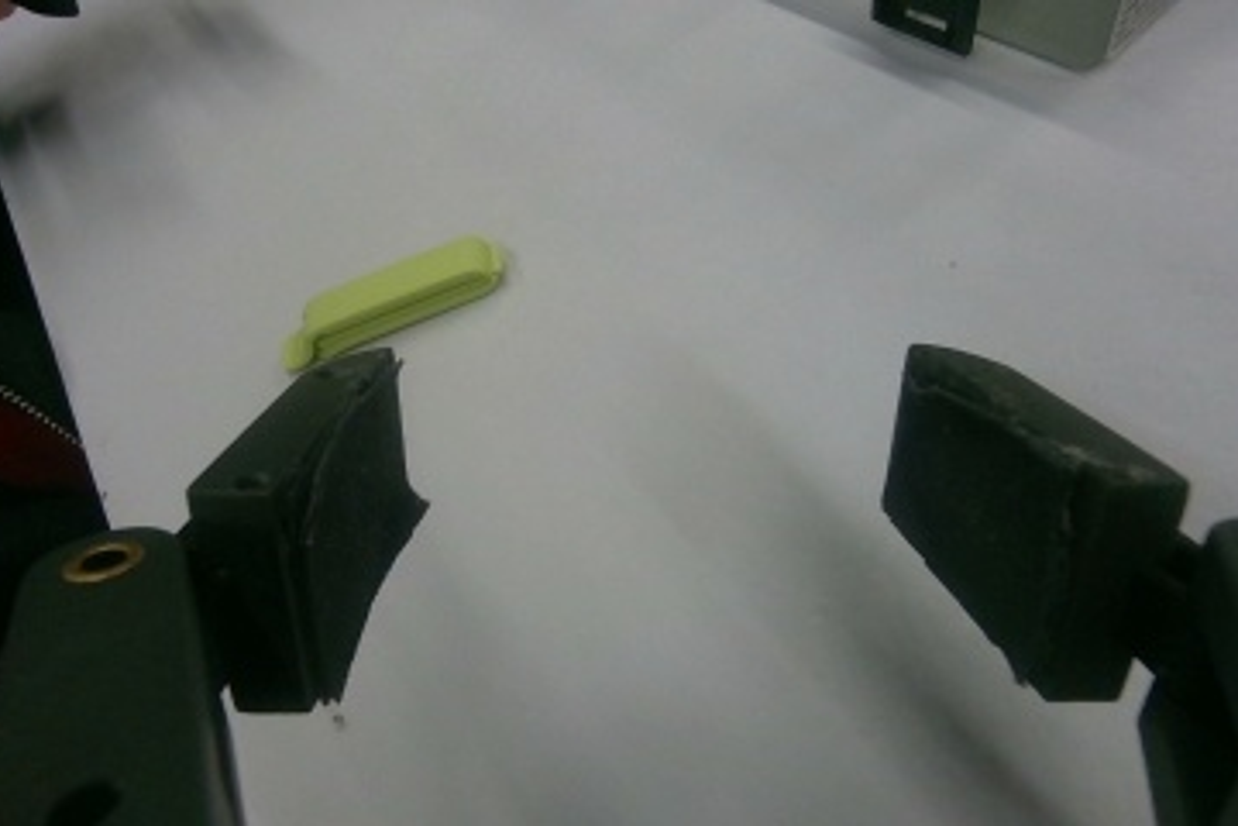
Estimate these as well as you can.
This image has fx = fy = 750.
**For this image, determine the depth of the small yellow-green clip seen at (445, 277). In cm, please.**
18.5 centimeters

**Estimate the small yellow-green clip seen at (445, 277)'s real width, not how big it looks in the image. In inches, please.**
0.6 inches

